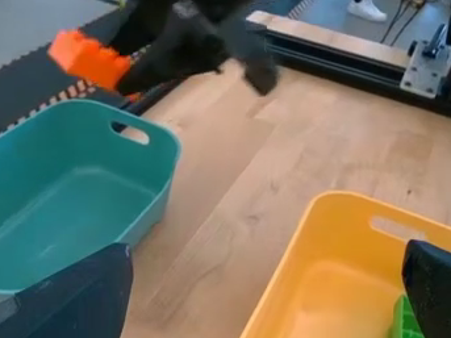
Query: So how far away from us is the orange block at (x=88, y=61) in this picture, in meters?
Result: 0.295 meters.
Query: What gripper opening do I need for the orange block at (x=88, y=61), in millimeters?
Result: Somewhere near 27 millimeters.
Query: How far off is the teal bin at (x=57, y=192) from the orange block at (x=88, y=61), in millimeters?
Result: It comes to 179 millimeters.
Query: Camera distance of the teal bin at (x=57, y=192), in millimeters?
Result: Roughly 429 millimeters from the viewpoint.
